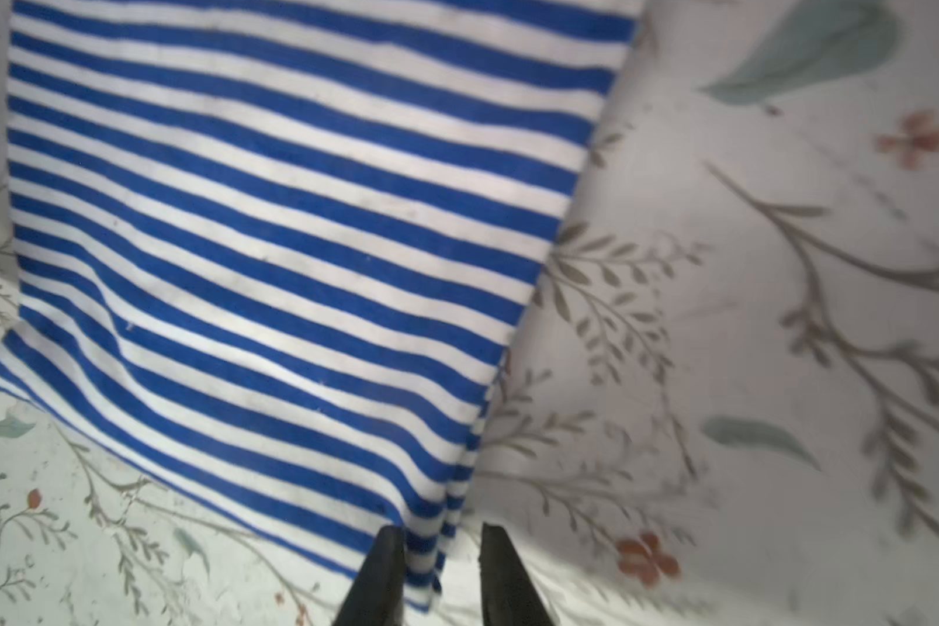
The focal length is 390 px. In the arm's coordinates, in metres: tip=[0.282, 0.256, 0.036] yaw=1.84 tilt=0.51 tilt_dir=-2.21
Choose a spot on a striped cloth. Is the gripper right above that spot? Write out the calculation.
Striped cloth: pixel (297, 162)
Spot straight below the gripper: (444, 537)
Error right in the image ≈ -0.034 m
Error up in the image ≈ 0.087 m
Image right, in the arm's axes = (cos(yaw), sin(yaw)) = (cos(1.84), sin(1.84)) = (-0.266, 0.964)
Image up, in the arm's axes = (-sin(yaw), cos(yaw)) = (-0.964, -0.266)
Move = error right · image right + error up · image up = -0.034 · (-0.266, 0.964) + 0.087 · (-0.964, -0.266) = (-0.075, -0.056) m
Target = tip + move = (0.282, 0.256) + (-0.075, -0.056) = (0.207, 0.200) m
Length of the move = √((-0.075)² + (-0.056)²) = 0.094 m
Lined up (within 0.02 m)? 0.094 ≥ 0.02, so no
